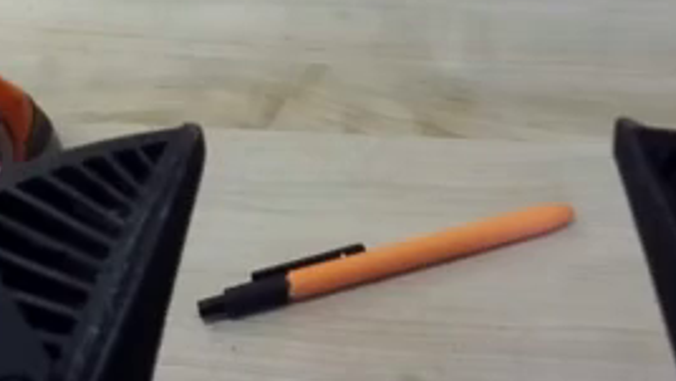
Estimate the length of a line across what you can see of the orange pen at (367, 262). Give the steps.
True size ≈ 14.4 cm
Endpoints: (200, 307), (571, 208)
Size in the image = √((571 − 200)² + (307 − 208)²) = 384 px
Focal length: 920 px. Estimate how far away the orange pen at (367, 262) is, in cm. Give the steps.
Distance from the camera = focal length × true size ÷ size in the image = 920 × 14.4 ÷ 384 = 34.5 cm
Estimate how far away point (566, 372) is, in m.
0.314
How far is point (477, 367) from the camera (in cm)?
31.6
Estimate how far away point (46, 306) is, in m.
0.126
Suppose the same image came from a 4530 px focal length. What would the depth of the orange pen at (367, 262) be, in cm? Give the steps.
Distance from the camera = focal length × true size ÷ size in the image = 4530 × 14.4 ÷ 384 = 169.9 cm
